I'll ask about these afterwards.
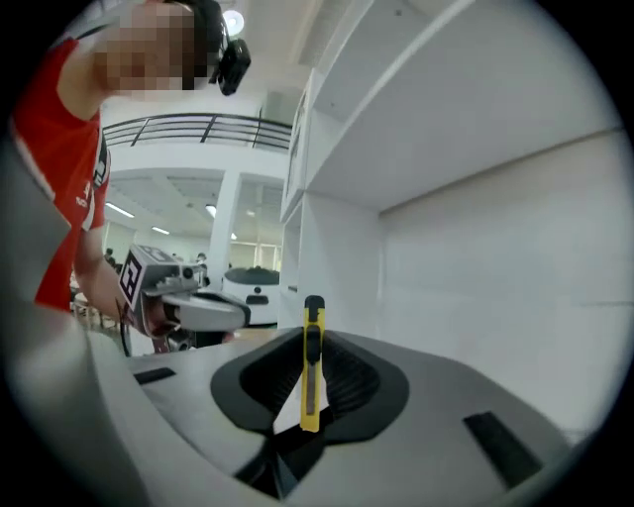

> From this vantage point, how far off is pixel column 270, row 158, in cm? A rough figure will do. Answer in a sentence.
The camera is separated from pixel column 270, row 158 by 184 centimetres.
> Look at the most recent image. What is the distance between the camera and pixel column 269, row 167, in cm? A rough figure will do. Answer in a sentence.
Looking through the camera, pixel column 269, row 167 is about 183 centimetres away.
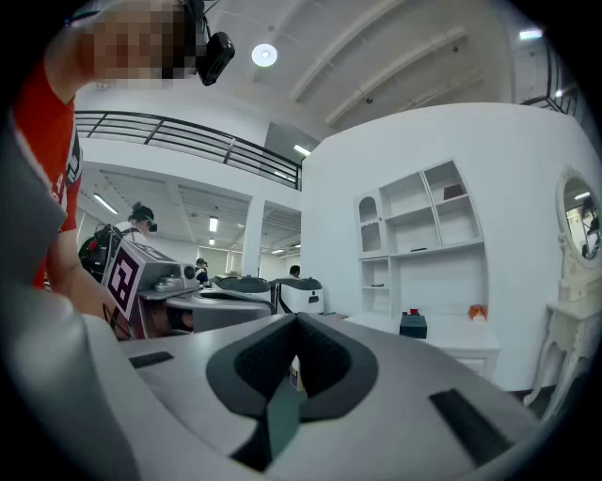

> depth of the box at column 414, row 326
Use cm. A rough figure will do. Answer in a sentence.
Measured from the camera, the box at column 414, row 326 is 56 centimetres away.
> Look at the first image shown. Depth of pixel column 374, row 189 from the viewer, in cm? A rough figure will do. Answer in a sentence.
From where the picture was taken, pixel column 374, row 189 is about 29 centimetres away.
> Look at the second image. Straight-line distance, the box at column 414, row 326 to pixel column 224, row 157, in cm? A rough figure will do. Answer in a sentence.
Taking depth into account, the box at column 414, row 326 and pixel column 224, row 157 are 308 centimetres apart.
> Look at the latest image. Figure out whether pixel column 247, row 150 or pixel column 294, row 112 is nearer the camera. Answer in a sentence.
Comparing how far pixel column 294, row 112 and pixel column 247, row 150 are from the camera, the nearer is pixel column 247, row 150.
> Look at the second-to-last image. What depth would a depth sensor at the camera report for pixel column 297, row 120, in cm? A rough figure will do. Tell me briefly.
The depth of pixel column 297, row 120 is 57 centimetres.
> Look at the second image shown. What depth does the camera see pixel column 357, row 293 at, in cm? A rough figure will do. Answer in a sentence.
The image puts pixel column 357, row 293 at a depth of 142 centimetres.
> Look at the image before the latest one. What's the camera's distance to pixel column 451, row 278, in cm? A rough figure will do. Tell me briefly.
Pixel column 451, row 278 is at a depth of 22 centimetres.
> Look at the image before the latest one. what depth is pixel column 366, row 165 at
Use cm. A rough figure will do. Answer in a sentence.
The image puts pixel column 366, row 165 at a depth of 22 centimetres.
